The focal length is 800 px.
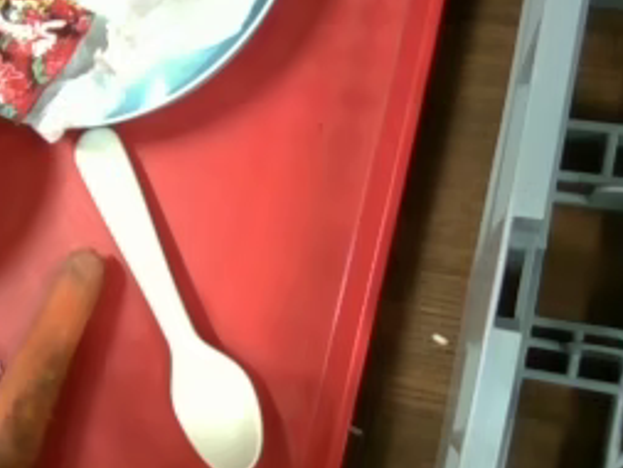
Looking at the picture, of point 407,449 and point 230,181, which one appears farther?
point 230,181

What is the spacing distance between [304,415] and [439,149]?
0.382 feet

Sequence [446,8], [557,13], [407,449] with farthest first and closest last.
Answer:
[446,8] > [407,449] > [557,13]

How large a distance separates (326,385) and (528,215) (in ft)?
0.411

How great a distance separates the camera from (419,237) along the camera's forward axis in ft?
1.045

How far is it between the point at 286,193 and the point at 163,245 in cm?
5.6

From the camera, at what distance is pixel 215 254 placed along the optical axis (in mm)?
329

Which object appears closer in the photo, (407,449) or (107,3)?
(407,449)

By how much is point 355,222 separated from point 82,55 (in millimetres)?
131

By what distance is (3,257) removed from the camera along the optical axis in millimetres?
345

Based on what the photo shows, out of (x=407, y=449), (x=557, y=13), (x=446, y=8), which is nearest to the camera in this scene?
(x=557, y=13)

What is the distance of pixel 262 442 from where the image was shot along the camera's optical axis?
31.0 cm

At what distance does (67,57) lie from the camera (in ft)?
1.074

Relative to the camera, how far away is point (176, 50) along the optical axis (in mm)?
328

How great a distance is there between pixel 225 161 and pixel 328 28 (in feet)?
0.224

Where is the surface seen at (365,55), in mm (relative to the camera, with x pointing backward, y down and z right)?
(-334, -71, 20)

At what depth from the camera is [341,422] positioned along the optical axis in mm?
295

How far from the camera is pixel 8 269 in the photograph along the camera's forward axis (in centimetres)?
34.4

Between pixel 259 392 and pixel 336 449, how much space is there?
0.131 feet

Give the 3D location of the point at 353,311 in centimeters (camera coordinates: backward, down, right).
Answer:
(-30.8, 3.0, 1.5)

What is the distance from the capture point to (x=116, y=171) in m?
0.332

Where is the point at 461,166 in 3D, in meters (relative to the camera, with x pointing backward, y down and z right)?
(-0.321, -0.025, 0.057)
